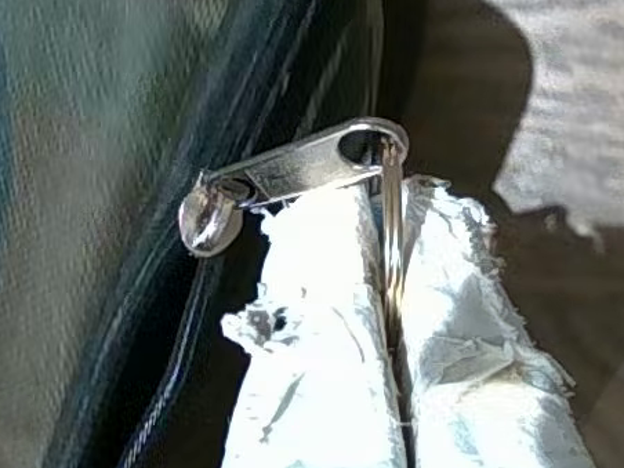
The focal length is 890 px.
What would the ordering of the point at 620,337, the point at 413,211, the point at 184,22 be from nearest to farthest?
1. the point at 413,211
2. the point at 184,22
3. the point at 620,337

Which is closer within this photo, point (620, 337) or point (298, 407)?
point (298, 407)

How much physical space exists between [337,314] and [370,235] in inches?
0.60

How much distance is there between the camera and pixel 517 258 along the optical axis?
29.3 cm

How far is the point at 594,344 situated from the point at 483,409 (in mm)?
217

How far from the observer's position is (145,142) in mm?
135

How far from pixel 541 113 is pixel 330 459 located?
22.9 cm

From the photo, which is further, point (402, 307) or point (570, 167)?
point (570, 167)

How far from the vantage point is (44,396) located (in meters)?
0.14

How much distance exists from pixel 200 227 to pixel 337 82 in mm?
42

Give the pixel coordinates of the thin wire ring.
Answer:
(394, 234)

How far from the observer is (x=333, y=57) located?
14.3 centimetres

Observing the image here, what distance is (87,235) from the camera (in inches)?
5.43

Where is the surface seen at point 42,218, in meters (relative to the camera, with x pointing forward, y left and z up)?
(0.139, 0.042, 0.002)

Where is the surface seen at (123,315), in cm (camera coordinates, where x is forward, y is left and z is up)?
(13.7, 2.9, -1.3)

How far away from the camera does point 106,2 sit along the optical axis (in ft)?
0.44

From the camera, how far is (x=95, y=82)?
5.32 inches

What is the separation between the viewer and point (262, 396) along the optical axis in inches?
3.47
